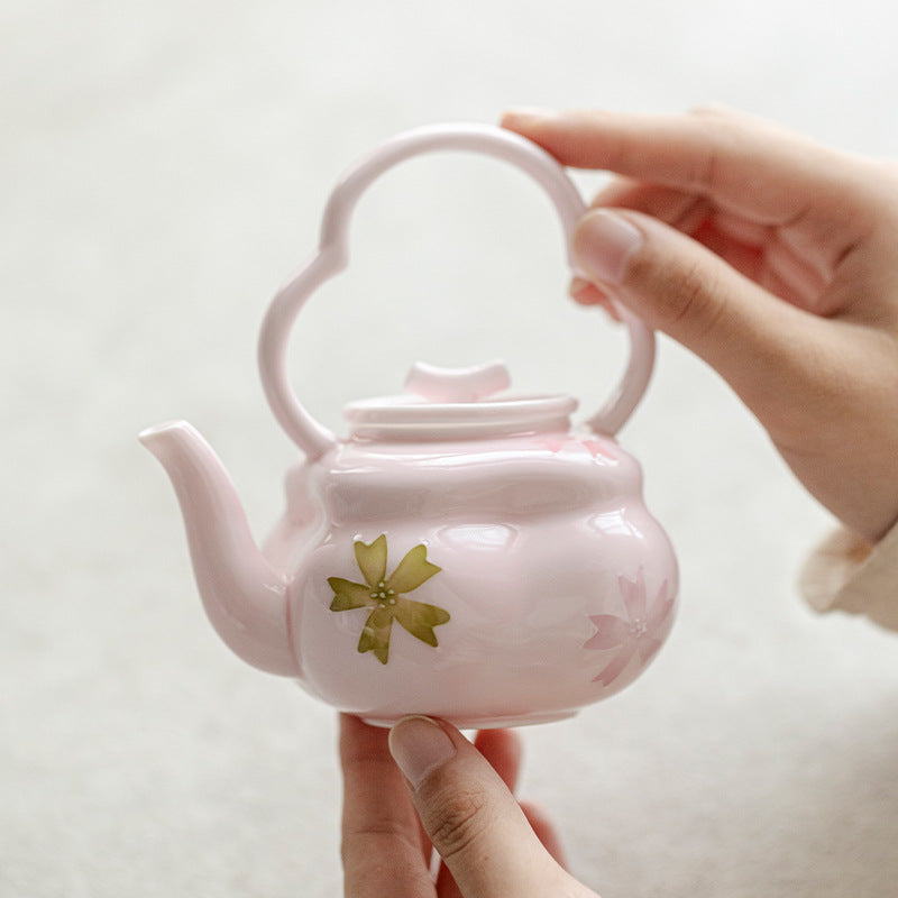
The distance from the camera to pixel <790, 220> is 44.9 centimetres.
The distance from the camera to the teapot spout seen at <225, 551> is 38.6 centimetres.
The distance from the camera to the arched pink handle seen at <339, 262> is 39.5 centimetres.
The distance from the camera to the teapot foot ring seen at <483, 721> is 38.5 centimetres.
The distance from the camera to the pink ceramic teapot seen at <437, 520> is 37.5 centimetres.
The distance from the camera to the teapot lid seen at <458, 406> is 38.3 centimetres.
